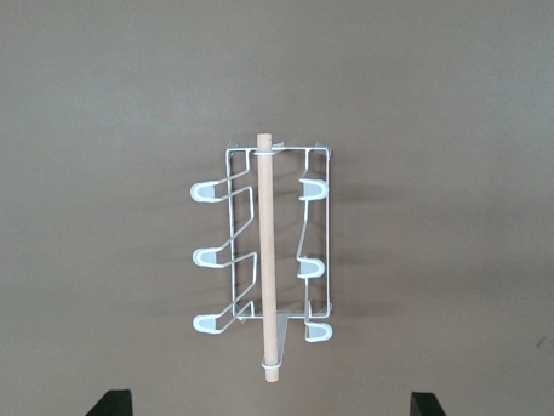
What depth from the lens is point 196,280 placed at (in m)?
0.651

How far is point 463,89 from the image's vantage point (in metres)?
0.591

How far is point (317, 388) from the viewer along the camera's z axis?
657mm

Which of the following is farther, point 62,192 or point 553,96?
point 62,192

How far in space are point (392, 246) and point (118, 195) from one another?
374 mm

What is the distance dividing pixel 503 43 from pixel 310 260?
0.372 meters

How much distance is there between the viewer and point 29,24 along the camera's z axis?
2.053 ft

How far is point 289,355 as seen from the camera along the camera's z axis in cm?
65.5

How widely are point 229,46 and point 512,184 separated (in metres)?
0.404

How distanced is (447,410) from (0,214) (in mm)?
687

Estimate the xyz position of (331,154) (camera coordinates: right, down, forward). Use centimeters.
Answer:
(7.1, -6.8, 61.4)

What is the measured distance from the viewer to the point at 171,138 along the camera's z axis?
63.0 centimetres

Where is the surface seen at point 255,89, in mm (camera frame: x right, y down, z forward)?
(-27, -150, 613)

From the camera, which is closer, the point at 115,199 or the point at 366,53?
the point at 366,53

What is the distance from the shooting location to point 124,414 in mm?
145

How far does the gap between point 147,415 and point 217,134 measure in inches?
16.68

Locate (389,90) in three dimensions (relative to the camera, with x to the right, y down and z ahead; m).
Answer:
(0.143, -0.148, 0.599)

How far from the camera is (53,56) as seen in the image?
0.629 meters

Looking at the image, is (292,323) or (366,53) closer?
(366,53)

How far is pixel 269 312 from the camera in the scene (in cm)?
46.5
